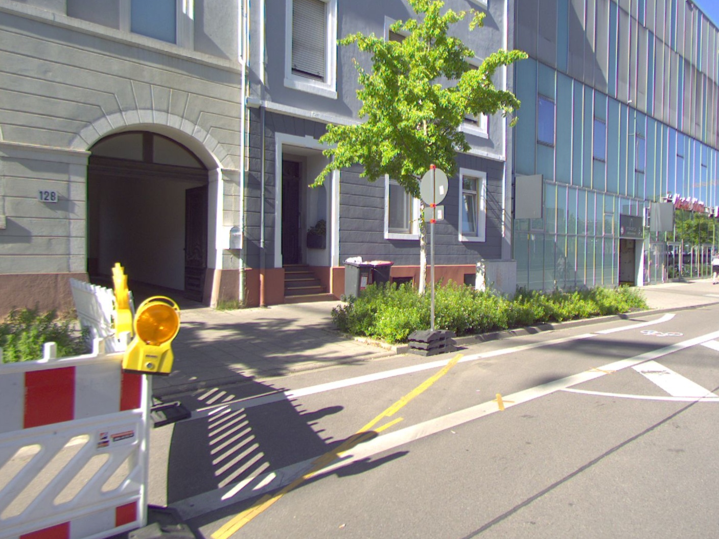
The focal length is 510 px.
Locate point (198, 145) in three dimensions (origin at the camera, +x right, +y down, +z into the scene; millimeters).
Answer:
(-3509, -2595, 11015)

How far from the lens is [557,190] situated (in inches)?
826

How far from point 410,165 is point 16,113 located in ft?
22.4

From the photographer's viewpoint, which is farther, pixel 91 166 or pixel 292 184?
pixel 292 184

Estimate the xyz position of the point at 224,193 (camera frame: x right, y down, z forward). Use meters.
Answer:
(-2.96, -1.60, 11.14)

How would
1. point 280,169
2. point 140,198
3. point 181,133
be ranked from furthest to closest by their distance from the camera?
1. point 140,198
2. point 280,169
3. point 181,133

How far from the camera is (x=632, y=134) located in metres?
25.8

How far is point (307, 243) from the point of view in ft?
45.8

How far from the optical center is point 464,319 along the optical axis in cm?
942

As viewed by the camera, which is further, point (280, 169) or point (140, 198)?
point (140, 198)

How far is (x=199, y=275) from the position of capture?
1209 cm

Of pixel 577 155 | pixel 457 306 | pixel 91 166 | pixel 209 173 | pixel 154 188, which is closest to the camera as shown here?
pixel 457 306

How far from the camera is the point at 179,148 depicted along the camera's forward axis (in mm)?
11115

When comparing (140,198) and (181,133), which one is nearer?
(181,133)

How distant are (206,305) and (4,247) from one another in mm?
3836

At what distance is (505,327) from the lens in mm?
10565

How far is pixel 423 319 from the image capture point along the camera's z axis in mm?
8839

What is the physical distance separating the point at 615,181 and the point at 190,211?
2088cm

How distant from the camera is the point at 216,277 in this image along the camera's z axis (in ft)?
36.9

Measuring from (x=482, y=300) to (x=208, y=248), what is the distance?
622 centimetres

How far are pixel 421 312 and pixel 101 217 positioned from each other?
1583 centimetres

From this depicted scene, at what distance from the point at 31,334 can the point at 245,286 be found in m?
5.83

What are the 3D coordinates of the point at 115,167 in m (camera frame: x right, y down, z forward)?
(-4.91, -1.98, 10.25)
